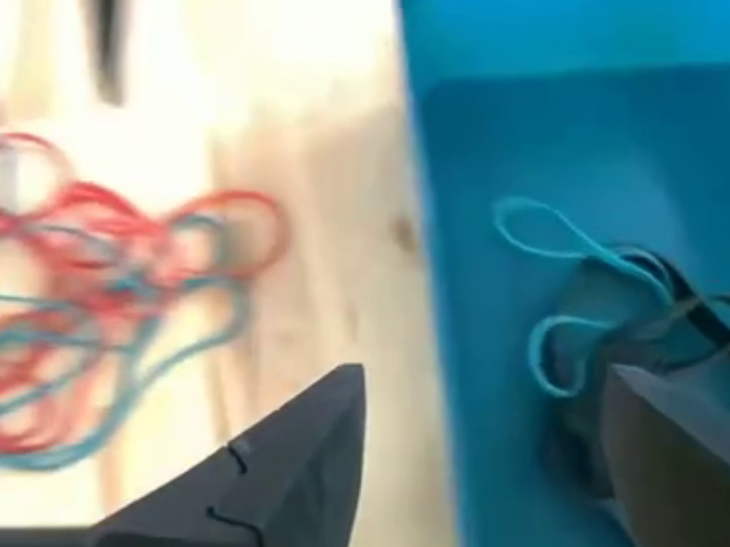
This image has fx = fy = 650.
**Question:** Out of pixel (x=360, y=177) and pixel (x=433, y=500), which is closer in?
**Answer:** pixel (x=433, y=500)

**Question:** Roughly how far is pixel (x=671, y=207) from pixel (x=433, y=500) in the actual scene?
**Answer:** 0.156 meters

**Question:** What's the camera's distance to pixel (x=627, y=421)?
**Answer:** 0.092 meters

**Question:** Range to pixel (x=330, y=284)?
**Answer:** 0.259 meters

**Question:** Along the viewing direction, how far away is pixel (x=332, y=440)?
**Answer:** 0.081 meters

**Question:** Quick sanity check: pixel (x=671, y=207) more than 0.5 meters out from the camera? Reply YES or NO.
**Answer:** NO

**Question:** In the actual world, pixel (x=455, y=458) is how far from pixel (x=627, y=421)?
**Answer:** 0.145 meters

